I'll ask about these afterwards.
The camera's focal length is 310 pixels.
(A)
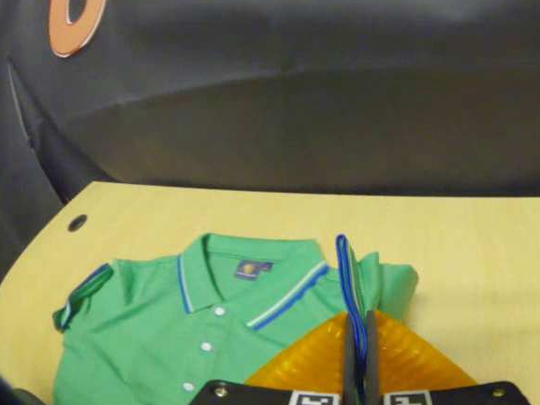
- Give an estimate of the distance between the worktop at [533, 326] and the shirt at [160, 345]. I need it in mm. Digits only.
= 343
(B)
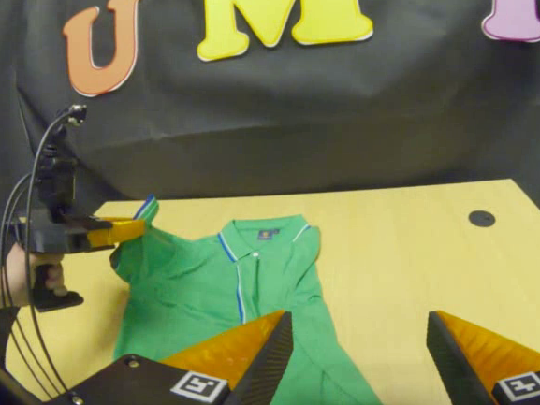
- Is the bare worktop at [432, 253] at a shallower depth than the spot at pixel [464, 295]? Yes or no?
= no
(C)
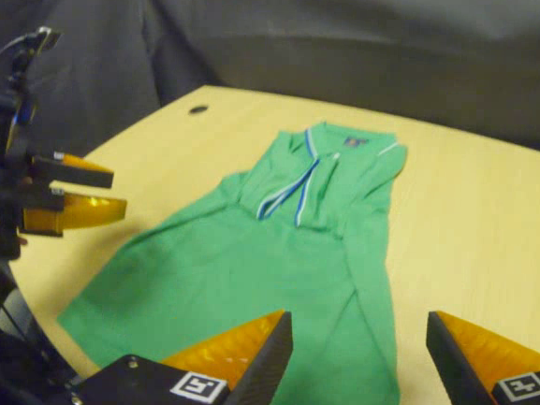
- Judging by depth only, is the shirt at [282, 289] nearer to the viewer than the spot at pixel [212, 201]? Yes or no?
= yes
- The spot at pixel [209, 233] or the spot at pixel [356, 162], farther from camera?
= spot at pixel [356, 162]
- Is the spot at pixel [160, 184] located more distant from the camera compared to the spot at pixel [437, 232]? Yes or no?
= yes
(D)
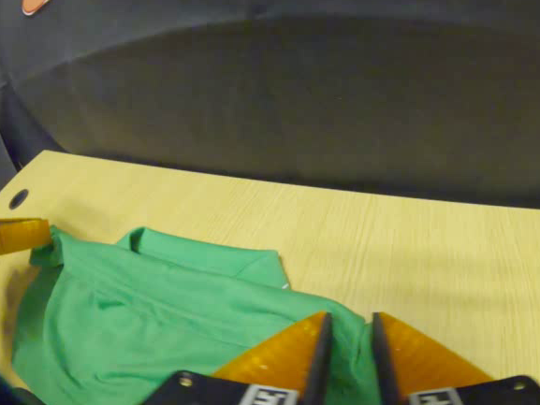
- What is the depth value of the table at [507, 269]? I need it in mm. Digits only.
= 172
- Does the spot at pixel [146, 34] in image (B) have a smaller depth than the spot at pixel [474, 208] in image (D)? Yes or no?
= no
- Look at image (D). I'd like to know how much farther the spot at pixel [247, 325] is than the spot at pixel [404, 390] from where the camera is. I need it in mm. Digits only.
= 114
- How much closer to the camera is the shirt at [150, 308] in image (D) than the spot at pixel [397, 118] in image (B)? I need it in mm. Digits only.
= 315
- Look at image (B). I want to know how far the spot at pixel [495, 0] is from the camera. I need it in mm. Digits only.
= 308
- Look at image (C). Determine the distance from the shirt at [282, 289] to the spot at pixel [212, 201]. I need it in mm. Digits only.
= 185
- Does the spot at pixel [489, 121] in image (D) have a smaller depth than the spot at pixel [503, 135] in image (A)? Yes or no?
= yes
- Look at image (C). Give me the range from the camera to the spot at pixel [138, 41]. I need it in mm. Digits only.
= 774
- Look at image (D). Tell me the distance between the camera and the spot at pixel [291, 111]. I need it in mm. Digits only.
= 246
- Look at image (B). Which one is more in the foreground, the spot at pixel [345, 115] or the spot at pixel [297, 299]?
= spot at pixel [297, 299]
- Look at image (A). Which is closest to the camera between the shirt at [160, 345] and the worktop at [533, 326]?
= worktop
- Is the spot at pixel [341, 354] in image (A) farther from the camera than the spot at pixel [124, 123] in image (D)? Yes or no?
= no
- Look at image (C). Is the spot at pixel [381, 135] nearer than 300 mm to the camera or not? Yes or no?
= no
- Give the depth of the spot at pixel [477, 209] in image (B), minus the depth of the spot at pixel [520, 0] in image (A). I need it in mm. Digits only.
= 348
